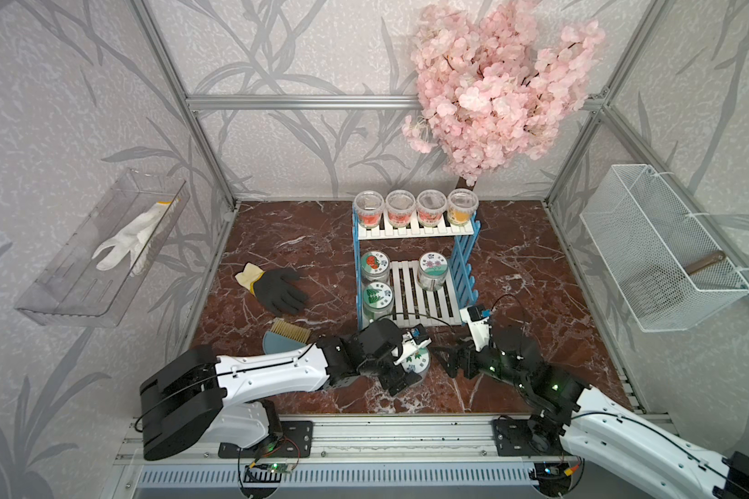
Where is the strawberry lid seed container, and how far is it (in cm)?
(375, 265), 93.1 cm
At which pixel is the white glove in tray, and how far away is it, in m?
(138, 241), 0.648 m
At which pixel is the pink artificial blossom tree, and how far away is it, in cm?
(494, 93), 65.4 cm
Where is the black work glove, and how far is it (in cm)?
(280, 289), 97.3 cm
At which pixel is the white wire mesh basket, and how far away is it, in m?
(666, 267), 0.636 m
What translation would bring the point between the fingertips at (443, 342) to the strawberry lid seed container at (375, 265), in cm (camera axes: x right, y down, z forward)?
-16.1, -16.7, 13.8
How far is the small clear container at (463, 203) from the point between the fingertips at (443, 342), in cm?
33.0
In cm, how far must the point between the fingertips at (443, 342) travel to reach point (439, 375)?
11.0
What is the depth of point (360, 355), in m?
0.611
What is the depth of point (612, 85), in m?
0.919
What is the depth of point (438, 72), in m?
0.765
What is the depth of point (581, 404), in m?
0.557
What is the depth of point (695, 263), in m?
0.654
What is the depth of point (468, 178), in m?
0.941
